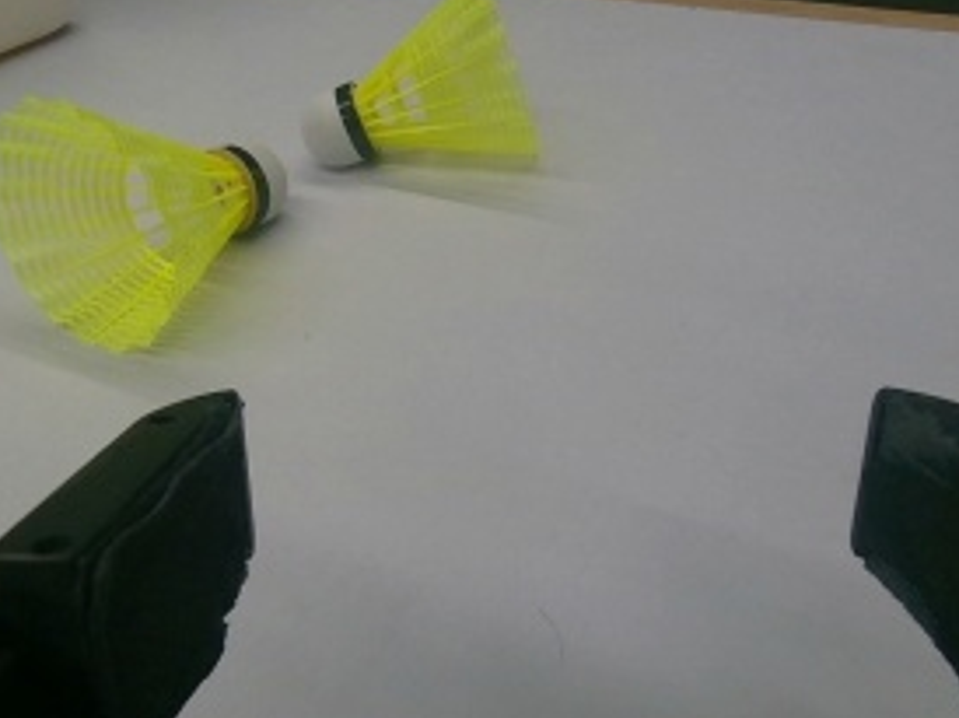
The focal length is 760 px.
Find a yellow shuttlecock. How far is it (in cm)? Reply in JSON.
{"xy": [124, 204], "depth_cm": 22.4}
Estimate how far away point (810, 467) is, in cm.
16.9
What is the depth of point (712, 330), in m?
0.205
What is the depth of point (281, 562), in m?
0.154
